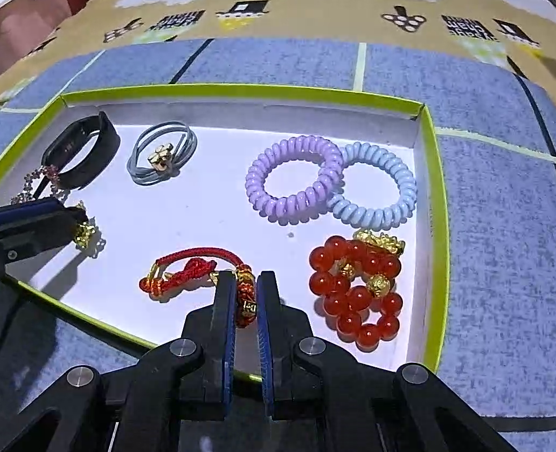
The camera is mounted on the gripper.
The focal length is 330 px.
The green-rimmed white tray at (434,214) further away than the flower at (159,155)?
nope

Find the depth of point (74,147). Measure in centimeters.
21.3 centimeters

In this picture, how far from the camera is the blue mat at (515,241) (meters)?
0.144 meters

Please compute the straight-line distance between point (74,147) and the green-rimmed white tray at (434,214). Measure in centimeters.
24.3 centimeters

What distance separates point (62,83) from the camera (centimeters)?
30.3 centimeters

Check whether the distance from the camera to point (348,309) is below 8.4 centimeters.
nope

